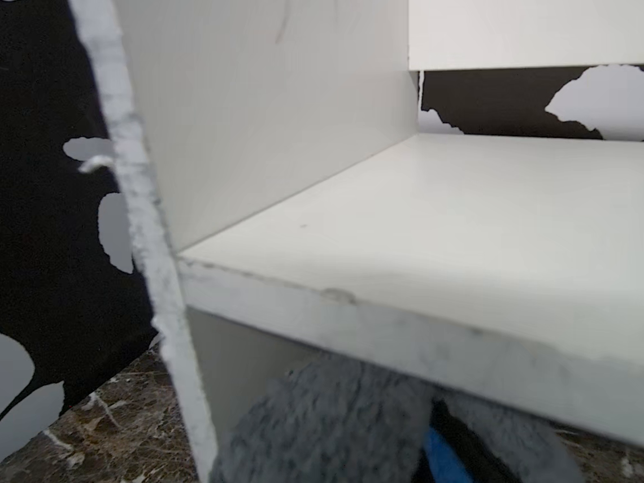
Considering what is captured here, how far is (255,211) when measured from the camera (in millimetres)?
96

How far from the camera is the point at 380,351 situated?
64mm

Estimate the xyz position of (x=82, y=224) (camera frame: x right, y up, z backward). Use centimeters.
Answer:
(-24.7, 1.9, -44.9)

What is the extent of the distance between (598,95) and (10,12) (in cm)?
52.3

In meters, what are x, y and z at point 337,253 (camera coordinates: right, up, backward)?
(0.004, -0.002, -0.076)

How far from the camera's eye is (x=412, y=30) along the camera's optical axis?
0.158 m

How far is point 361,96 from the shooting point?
0.131 meters

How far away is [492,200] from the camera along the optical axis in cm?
8.9

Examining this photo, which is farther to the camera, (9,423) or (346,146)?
(9,423)

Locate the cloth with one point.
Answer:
[320, 453]

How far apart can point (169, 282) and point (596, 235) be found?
8.6cm

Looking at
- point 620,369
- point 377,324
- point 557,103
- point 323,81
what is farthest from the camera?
point 557,103

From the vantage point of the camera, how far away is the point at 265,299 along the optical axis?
0.238ft

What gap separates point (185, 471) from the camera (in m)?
0.342

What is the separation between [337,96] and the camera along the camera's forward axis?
11.8 cm

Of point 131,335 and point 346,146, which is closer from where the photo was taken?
point 346,146

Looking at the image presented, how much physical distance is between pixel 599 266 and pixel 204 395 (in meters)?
0.087

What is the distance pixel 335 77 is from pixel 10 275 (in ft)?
1.344
